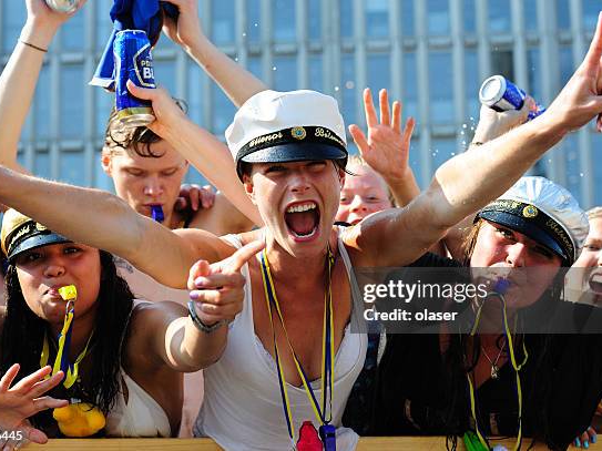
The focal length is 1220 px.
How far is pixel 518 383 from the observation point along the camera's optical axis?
12.2 ft

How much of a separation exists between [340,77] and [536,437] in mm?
23286

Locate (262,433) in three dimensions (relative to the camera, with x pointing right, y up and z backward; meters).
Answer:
(-0.12, -0.64, -3.72)

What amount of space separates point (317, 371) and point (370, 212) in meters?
1.31

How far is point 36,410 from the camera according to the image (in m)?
3.53

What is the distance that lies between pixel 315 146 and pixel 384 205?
4.69ft

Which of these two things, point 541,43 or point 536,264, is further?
point 541,43

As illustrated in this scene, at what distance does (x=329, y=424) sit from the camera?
142 inches

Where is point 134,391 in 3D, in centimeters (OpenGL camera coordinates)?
(-52, -52, -381)

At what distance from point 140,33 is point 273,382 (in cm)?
135

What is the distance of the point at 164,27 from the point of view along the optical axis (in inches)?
191

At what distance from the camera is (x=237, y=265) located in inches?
127

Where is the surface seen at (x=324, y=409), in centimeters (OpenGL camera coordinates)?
(7, -55, -361)

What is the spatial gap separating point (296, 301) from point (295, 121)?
604mm

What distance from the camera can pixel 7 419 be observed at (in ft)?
11.6

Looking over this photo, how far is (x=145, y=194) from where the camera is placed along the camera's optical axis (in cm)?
495

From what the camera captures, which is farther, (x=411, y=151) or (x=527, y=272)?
(x=411, y=151)

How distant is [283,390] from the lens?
11.8 ft

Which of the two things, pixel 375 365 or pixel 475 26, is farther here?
pixel 475 26

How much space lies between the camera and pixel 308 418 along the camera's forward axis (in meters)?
3.68

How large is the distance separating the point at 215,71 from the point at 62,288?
118cm
